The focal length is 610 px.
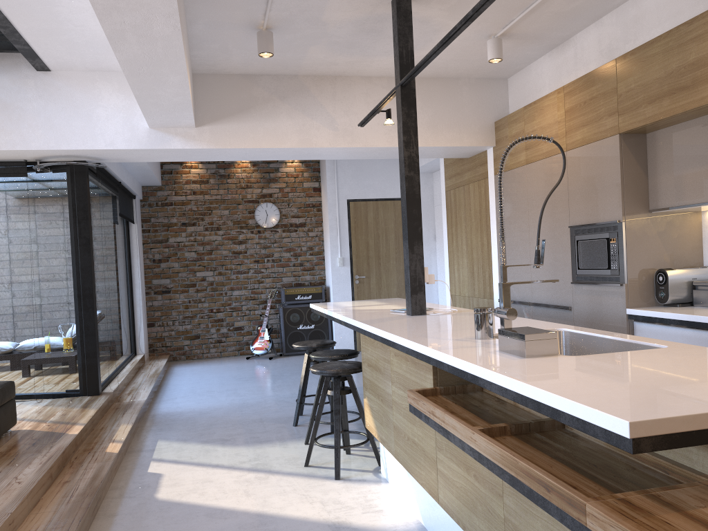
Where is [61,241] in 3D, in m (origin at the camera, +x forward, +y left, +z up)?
(5.38, 2.57, 0.29)

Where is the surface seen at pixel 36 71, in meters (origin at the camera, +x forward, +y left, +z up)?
(4.77, 2.47, 1.58)

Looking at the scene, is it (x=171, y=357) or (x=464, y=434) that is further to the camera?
(x=171, y=357)

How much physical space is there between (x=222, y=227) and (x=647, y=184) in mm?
5950

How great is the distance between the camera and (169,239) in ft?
27.7

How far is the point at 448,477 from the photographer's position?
7.52ft

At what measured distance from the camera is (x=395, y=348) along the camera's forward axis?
290 centimetres

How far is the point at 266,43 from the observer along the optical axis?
13.5 ft

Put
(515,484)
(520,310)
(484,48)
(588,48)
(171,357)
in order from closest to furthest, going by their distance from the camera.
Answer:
(515,484) < (588,48) < (484,48) < (520,310) < (171,357)

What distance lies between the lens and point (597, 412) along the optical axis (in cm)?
134

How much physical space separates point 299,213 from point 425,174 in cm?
189

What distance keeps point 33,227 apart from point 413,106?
363 centimetres

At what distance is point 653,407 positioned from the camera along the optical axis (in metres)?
1.34

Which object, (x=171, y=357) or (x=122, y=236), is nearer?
(x=122, y=236)

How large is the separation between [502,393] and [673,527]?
73 cm

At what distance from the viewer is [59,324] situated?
5.40 m

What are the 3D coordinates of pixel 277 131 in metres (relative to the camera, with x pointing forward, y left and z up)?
(5.18, 0.65, 1.22)

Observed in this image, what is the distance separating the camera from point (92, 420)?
4570mm

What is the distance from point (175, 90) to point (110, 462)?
7.80 feet

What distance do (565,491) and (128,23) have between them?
8.92 feet

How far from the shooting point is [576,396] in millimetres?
1475

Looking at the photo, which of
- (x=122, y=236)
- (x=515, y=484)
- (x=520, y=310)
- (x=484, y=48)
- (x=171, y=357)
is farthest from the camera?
(x=171, y=357)

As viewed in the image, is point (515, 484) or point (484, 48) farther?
point (484, 48)
